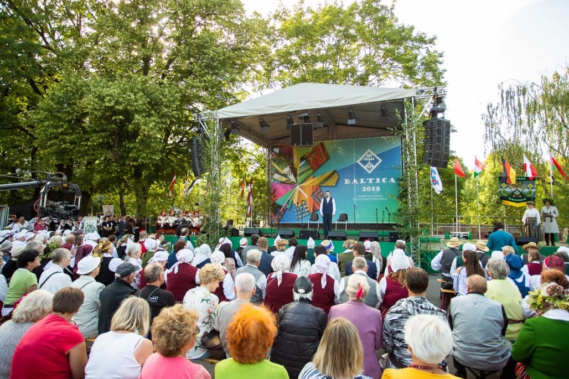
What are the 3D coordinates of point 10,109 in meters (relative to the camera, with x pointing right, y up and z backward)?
(-13.65, 4.00, -18.07)

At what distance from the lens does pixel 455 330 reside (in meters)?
3.41

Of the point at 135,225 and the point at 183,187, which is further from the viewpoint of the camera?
the point at 183,187

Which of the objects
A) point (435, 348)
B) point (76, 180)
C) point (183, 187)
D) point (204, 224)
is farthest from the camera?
point (183, 187)

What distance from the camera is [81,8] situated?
727 inches

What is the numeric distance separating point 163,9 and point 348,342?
18336mm

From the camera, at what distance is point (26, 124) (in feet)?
57.4

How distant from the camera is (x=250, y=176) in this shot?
23.7 meters

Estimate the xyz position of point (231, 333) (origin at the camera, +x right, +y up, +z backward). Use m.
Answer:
(-0.31, -0.83, -2.09)

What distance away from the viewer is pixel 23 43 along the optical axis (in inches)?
641

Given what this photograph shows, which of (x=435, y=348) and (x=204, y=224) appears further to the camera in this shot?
(x=204, y=224)

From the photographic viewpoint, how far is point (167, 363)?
2.14m

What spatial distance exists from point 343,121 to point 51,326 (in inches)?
576

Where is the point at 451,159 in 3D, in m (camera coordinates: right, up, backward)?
(14.16, 2.53, -30.73)

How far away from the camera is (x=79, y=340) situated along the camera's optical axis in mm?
2520

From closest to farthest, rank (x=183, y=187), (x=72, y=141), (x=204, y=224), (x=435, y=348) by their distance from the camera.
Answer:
(x=435, y=348) < (x=204, y=224) < (x=72, y=141) < (x=183, y=187)

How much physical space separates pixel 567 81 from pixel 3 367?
24.6m

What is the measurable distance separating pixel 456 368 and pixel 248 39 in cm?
1760

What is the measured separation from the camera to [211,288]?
153 inches

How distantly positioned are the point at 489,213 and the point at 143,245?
75.4 feet

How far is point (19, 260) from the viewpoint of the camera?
4.52m

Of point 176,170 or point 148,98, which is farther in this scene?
point 176,170

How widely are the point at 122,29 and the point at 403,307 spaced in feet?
56.7
